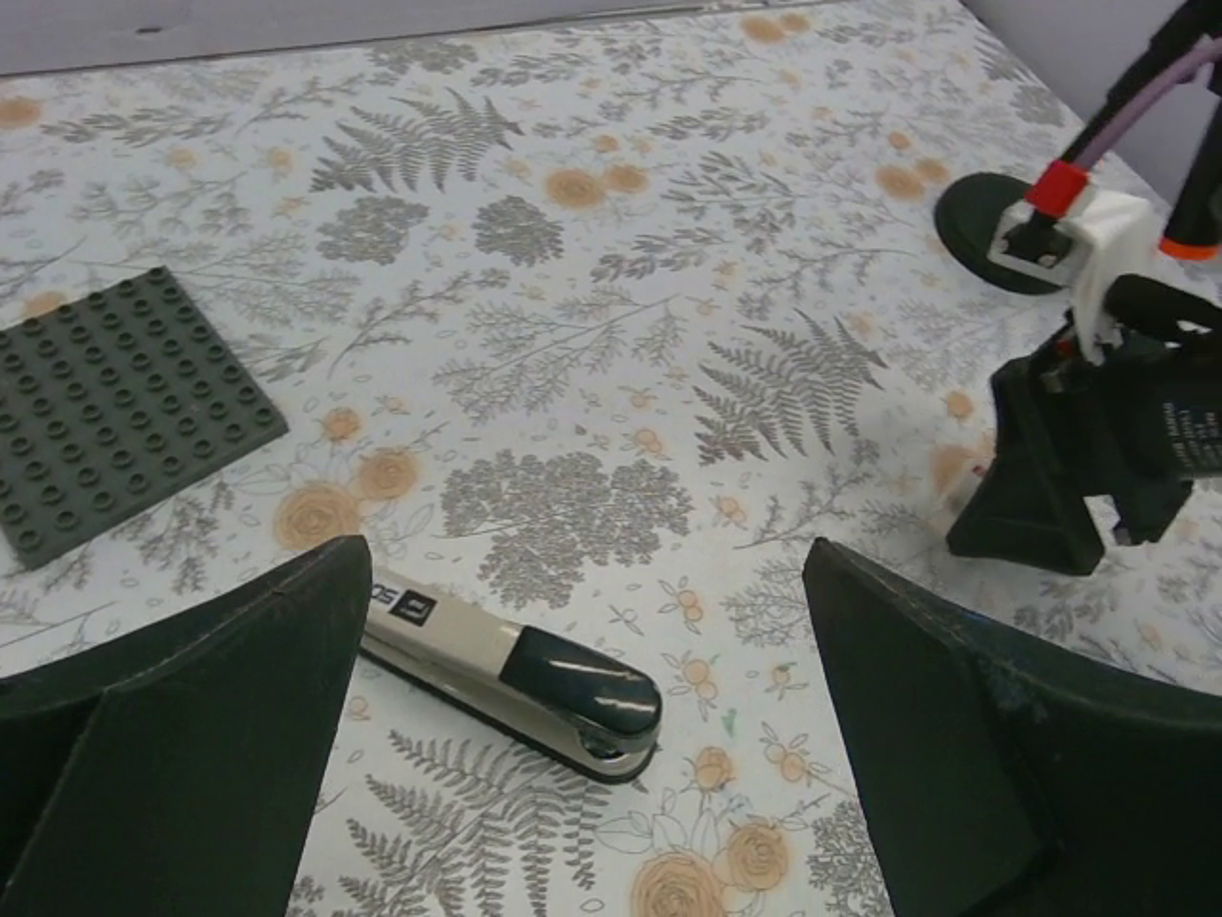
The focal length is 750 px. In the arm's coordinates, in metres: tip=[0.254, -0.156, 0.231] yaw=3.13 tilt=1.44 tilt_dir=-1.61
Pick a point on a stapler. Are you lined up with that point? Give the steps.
Stapler: at (569, 702)
Going straight down, the gripper lands at: (501, 760)
Error right in the image ~ 0.021 m
Error up in the image ~ 0.011 m
Image right, in the arm's axes = (cos(yaw), sin(yaw)) = (cos(3.13), sin(3.13)) = (-1.000, 0.012)
Image up, in the arm's axes = (-sin(yaw), cos(yaw)) = (-0.012, -1.000)
Move = error right * image right + error up * image up = 0.021 * (-1.000, 0.012) + 0.011 * (-0.012, -1.000) = (-0.021, -0.011) m
New position = tip + move = (0.254, -0.156) + (-0.021, -0.011) = (0.233, -0.167) m
Length of the move = sqrt((-0.021)**2 + (-0.011)**2) = 0.024 m
Lined up (within 0.02 m)? 0.024 >= 0.02, so no
